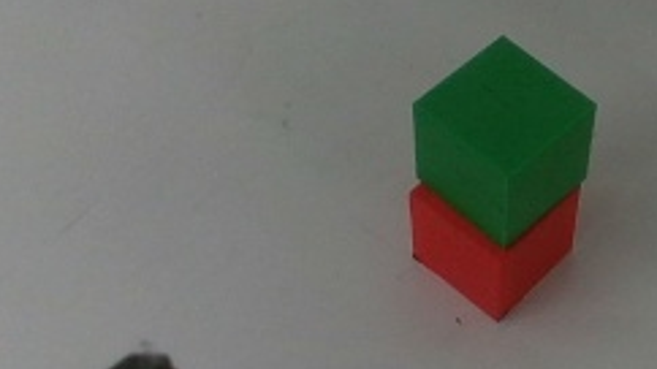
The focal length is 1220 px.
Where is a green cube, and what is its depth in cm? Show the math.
Pixel: (503, 120)
Edges: (440, 85), (569, 193)
Size in pixels = √((569 - 440)² + (193 - 85)²) = 168 px
Actual size ≈ 6.8 cm
Depth = focal length · actual size / size in pixels = 1220 · 6.8 / 168 = 49.4 cm
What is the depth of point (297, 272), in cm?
52.5
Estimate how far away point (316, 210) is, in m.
0.544
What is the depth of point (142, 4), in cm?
61.5
